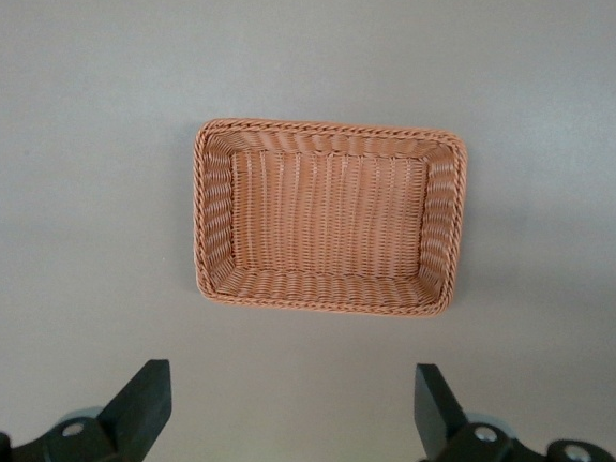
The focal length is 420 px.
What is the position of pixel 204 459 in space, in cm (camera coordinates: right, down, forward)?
(-17.2, 37.8, 68.8)

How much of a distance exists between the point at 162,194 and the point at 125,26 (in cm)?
23.3

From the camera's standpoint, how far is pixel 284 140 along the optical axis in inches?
21.66

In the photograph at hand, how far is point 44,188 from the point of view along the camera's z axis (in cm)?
61.7

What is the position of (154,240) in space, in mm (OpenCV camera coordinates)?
(-227, 14, 622)

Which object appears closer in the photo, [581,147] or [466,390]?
[581,147]

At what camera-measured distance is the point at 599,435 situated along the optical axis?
63.5 cm

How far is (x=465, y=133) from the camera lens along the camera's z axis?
22.26 inches

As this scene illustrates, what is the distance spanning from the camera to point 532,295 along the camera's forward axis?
1.972 ft

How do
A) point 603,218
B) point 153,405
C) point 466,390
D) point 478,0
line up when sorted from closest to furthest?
point 153,405, point 478,0, point 603,218, point 466,390

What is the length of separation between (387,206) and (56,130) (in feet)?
1.595

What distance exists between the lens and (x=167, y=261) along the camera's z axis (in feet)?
2.057

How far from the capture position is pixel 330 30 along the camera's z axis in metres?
0.552

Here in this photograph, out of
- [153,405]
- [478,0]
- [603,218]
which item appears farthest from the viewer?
[603,218]

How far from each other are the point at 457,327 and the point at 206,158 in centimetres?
43.7

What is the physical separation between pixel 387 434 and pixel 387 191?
1.277ft

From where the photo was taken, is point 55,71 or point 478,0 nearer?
point 478,0

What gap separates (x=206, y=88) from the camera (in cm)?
57.7

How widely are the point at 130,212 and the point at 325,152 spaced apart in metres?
0.300

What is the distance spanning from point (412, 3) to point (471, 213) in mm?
295

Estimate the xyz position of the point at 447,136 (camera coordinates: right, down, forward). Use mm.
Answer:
(172, -117, 507)

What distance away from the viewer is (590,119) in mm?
551
